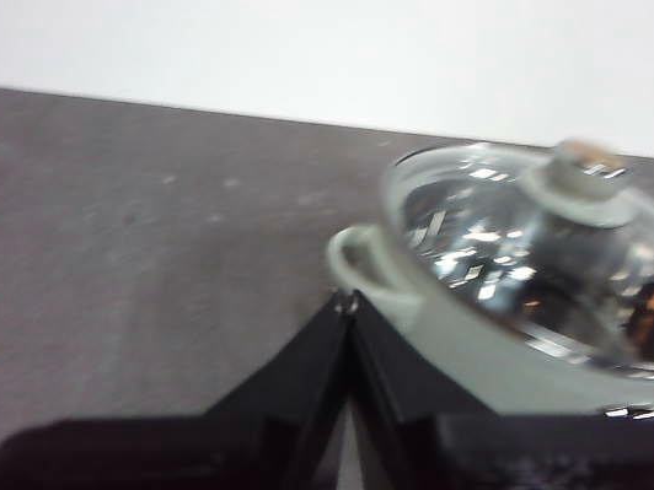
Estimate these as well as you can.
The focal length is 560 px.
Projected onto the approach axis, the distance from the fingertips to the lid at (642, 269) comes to 252 millimeters.
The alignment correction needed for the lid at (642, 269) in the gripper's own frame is 216 millimeters right and 123 millimeters down.
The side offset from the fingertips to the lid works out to 216 millimeters right.
